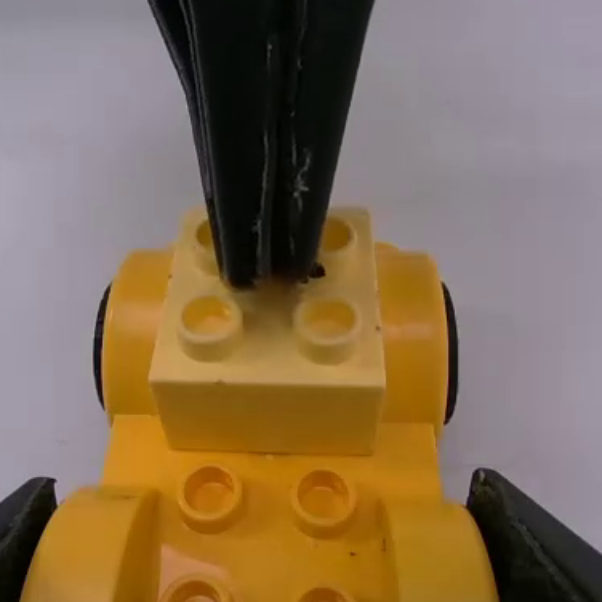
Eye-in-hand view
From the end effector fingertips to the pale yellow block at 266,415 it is 0.017 m.
